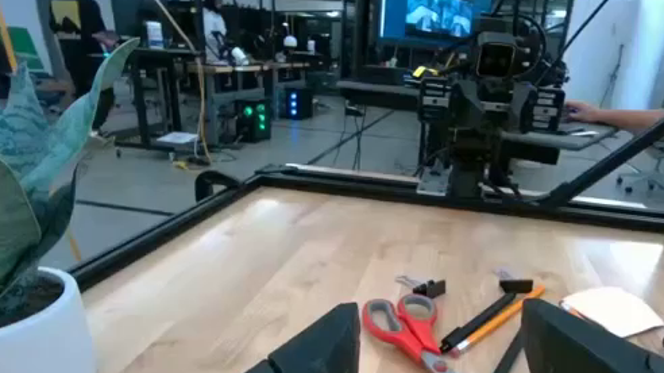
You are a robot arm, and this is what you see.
**Question:** Next target the scissors @ (398, 326): what gripper-frame move gets the fingertips there (inches)? Roughly is fine.
**Answer:** I'd say 0 in to the left, 6 in down and 9 in forward.

**Question:** How much should the claw move across and up or down to aim at the potted teal plant @ (30, 360) (inches)? Roughly is fine.
**Answer:** Approximately 9 in to the left and 4 in down.

**Question:** How far would my fingertips travel in a straight line to get to the orange pencil @ (509, 312) (inches)? Roughly is fine.
**Answer:** Roughly 14 in.

**Question:** How far forward along the approach axis does the potted teal plant @ (30, 360) sit relative to the gripper's fingertips (inches)? Roughly is fine.
**Answer:** It's 5 in.

